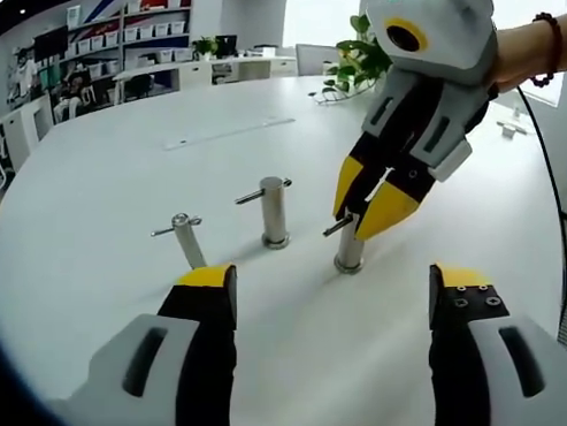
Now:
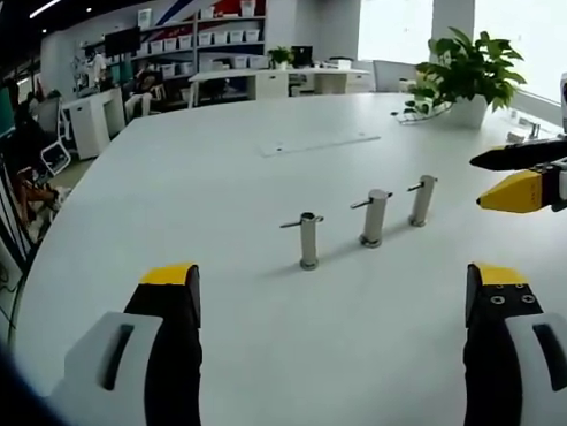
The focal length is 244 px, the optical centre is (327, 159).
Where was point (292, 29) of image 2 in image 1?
[218, 19]
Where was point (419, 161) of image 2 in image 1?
[337, 142]
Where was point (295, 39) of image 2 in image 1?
[220, 29]
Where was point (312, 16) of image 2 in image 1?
[239, 5]
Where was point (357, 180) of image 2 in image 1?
[257, 168]
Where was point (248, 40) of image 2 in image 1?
[174, 33]
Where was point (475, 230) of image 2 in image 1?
hidden
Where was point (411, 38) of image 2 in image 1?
[337, 22]
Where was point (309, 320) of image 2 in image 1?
hidden
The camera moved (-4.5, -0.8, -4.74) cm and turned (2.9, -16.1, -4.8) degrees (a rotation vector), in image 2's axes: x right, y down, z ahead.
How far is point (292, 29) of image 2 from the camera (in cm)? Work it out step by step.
In image 1: (218, 19)
Lens distortion: too large to triangulate
Depth ≈ 516.2 cm
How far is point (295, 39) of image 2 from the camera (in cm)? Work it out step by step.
In image 1: (220, 29)
Lens distortion: too large to triangulate
Depth ≈ 532.1 cm
